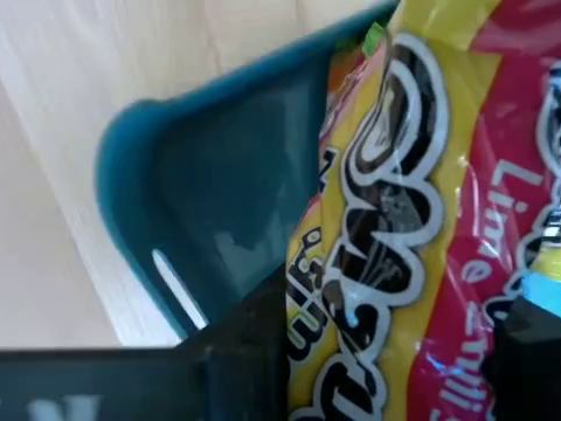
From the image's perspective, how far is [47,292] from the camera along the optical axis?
19.6 cm

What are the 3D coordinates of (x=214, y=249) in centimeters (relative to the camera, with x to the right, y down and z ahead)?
(-3.4, 2.1, 20.6)

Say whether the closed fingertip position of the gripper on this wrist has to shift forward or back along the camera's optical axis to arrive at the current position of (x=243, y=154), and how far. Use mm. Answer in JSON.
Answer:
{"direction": "forward", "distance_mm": 91}

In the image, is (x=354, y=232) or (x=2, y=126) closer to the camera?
(x=354, y=232)

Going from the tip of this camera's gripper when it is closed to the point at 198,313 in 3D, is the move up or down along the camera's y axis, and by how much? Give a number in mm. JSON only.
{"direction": "down", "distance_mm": 37}

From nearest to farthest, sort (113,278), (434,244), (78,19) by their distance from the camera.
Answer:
(434,244) < (78,19) < (113,278)

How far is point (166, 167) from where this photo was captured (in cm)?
19.6

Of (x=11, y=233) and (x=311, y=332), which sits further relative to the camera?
(x=11, y=233)

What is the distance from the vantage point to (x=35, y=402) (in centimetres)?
3.9

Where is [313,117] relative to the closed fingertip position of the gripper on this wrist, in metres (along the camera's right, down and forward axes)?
(-0.003, -0.066, 0.088)

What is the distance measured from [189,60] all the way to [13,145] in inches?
3.46

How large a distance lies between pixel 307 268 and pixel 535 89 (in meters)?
0.048

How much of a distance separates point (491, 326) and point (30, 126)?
0.198m

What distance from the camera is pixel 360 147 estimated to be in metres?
0.067

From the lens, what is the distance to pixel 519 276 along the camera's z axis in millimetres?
57

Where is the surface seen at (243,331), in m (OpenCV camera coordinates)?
(-0.006, 0.021, 0.066)

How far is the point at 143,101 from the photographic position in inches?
7.43

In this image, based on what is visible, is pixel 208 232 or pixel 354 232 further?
pixel 208 232

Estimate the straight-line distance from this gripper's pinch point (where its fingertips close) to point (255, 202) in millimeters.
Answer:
105

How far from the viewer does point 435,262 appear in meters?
0.058

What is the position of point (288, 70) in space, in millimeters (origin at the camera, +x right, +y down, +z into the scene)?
(4, -71, 193)

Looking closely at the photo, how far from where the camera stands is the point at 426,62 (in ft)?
0.189

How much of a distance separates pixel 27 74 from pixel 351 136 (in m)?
0.169

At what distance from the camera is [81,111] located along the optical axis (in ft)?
0.604

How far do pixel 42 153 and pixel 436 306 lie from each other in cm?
18.8

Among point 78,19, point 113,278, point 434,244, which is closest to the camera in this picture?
point 434,244

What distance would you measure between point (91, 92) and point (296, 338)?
164 mm
